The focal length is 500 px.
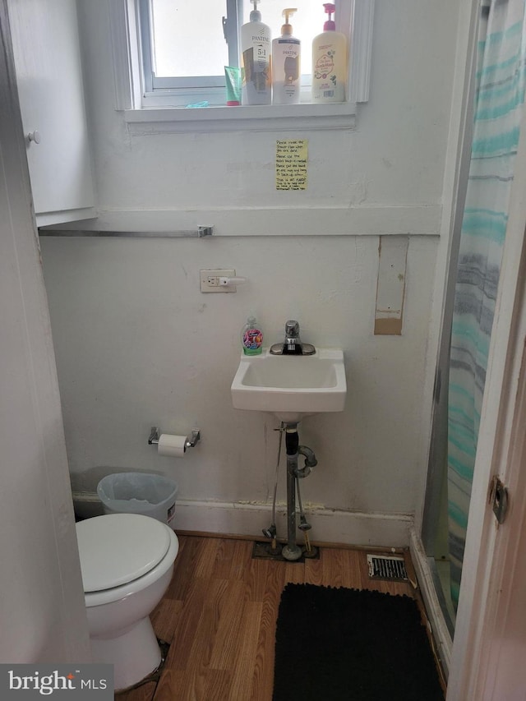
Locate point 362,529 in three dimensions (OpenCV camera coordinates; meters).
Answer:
(0.41, 0.74, 2.05)

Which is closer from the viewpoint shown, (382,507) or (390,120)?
(390,120)

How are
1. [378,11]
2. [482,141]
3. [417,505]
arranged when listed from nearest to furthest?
1. [482,141]
2. [378,11]
3. [417,505]

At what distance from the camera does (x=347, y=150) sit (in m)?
1.70

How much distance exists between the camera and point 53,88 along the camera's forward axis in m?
1.50

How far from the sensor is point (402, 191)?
171cm

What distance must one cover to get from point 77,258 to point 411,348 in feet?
4.28

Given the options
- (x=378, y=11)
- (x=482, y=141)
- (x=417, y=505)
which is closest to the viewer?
(x=482, y=141)

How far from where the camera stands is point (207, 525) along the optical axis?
2.14 metres

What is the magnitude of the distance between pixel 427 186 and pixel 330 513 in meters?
1.31

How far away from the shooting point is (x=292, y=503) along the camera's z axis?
192 cm

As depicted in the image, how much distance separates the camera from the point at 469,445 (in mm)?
1367

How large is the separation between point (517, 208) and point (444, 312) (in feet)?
3.53

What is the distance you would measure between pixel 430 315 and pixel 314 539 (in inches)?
40.9

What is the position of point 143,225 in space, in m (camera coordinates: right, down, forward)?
(-0.44, -0.46, 1.82)

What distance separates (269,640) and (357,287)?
4.08 feet

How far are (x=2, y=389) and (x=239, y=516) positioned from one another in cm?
164

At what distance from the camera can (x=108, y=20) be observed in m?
1.66

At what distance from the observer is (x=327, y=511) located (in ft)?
6.75

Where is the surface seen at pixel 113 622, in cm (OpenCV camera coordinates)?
(-41, 74, 136)

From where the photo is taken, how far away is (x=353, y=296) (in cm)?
182

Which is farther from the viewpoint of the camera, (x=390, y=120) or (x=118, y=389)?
(x=118, y=389)

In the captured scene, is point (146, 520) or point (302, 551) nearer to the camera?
point (146, 520)
